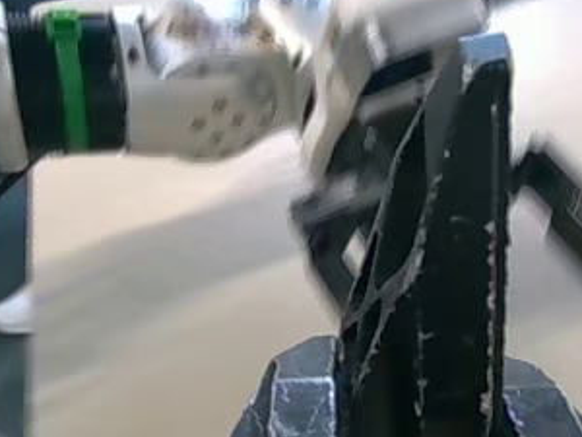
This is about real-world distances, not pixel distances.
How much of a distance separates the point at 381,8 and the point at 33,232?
0.24 m

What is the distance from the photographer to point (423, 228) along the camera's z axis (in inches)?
2.74

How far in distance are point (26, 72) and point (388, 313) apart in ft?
0.92

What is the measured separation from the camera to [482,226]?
68 mm

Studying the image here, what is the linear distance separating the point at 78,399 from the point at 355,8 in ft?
0.62

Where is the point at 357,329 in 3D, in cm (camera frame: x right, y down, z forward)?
(0.7, 1.2, 8.2)

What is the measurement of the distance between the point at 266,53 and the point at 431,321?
266 millimetres

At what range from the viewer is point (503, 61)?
0.228ft

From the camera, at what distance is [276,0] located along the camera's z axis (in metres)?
0.33

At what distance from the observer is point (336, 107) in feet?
0.87

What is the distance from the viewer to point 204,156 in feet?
1.16

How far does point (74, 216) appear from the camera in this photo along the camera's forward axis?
41.6cm

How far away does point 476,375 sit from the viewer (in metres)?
0.07

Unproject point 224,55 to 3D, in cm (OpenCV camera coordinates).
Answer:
(-2.7, -6.7, 32.7)

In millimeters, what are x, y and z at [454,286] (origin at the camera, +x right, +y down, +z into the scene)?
(15, 6, 68)

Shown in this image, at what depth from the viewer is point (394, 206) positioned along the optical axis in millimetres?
80

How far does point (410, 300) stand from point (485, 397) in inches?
0.45
